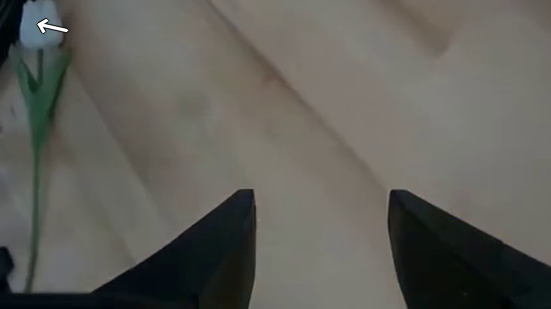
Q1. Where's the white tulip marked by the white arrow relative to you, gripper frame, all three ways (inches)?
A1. 8.9 left, 0.6 up and 11.2 forward

